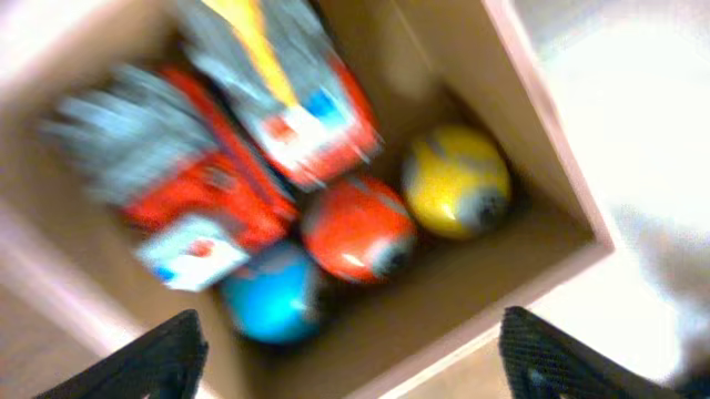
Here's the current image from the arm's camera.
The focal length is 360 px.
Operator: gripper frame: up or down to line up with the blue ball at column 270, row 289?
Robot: Down.
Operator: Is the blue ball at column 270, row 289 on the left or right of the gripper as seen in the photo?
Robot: Left.
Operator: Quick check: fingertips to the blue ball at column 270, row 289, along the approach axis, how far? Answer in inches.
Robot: About 3.0 inches.
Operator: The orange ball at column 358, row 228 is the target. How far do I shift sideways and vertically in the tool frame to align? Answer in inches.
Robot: Right: 0.1 inches, down: 0.9 inches.
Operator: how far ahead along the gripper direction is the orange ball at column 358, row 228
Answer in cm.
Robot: About 8.8 centimetres.
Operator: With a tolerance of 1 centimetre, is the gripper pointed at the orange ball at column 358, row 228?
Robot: No.
